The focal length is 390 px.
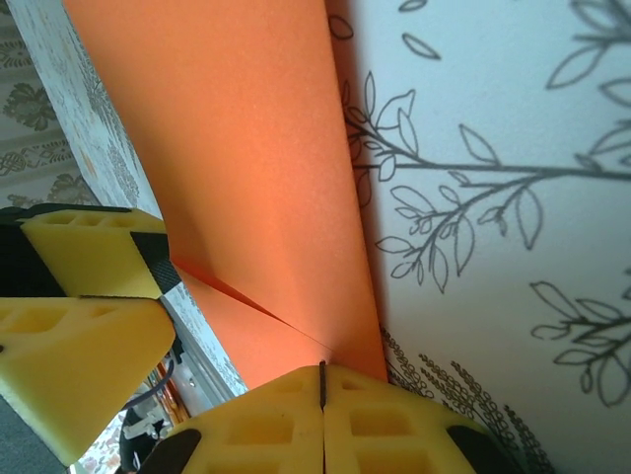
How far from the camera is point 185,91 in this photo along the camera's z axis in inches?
3.44

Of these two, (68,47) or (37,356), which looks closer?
(37,356)

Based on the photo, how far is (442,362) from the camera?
64 millimetres

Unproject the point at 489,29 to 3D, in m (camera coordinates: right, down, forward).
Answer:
(0.017, -0.020, 0.038)

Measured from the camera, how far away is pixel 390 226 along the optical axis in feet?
0.20

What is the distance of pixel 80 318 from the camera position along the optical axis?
97mm

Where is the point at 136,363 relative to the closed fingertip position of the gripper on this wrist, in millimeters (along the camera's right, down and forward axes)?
(-50, -1, 10)

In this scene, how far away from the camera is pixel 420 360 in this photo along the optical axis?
0.226 feet

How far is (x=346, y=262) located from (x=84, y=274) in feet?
0.41

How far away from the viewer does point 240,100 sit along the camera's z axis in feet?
0.24

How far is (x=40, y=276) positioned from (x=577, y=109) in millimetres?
177

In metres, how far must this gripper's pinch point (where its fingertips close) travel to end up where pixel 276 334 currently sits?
0.02

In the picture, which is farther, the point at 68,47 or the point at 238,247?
the point at 68,47

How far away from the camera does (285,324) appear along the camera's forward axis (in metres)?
0.10

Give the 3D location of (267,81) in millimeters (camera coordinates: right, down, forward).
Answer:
(-9, -26, 65)

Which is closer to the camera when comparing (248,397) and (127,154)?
(248,397)

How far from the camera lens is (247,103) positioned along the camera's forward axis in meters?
0.07

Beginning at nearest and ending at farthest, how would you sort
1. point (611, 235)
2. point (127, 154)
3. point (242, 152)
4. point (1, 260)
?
point (611, 235) → point (242, 152) → point (1, 260) → point (127, 154)

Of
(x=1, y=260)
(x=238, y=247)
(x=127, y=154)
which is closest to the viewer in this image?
(x=238, y=247)

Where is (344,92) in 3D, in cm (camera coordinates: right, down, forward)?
(0.4, -2.2, 5.7)

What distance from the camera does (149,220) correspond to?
15.6 cm

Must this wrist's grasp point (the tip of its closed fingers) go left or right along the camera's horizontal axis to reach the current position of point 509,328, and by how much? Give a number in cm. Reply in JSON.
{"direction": "right", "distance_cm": 2.4}

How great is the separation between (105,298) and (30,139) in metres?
0.64

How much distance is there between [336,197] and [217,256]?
0.202 ft

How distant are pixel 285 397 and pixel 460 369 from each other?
1.29 inches

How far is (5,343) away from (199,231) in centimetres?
5.3

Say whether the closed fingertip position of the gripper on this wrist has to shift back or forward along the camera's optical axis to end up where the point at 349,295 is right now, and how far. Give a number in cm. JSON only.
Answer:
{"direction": "back", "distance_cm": 1.8}
